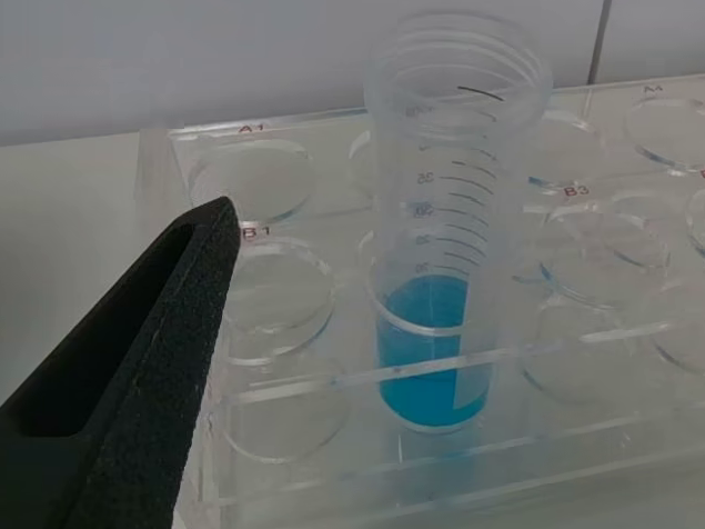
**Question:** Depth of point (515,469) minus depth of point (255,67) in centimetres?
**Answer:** -7.9 cm.

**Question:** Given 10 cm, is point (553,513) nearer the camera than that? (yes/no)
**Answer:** No.

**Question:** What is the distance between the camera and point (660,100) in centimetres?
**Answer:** 21.0 cm.

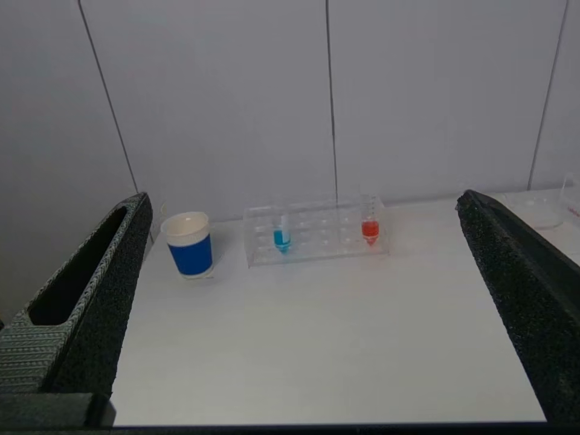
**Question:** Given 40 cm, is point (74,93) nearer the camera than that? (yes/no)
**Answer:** No.

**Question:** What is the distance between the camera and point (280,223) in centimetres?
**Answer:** 66.5 cm.

